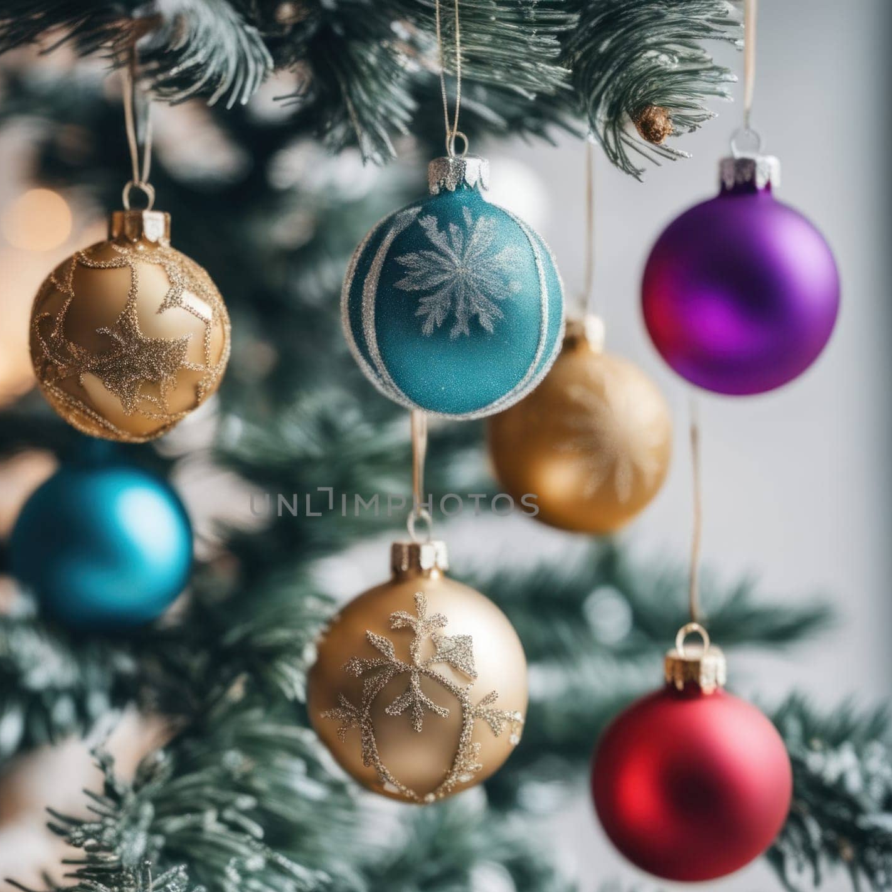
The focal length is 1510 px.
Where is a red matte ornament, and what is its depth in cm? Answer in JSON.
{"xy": [691, 775], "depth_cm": 44.7}
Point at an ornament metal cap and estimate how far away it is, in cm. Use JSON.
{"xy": [695, 662], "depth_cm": 46.3}
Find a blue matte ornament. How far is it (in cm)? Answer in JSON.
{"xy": [453, 300], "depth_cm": 39.3}
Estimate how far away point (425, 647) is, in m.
0.423
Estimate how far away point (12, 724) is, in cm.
49.9
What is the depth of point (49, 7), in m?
0.415
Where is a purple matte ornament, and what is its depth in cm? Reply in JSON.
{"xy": [741, 287], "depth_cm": 42.3}
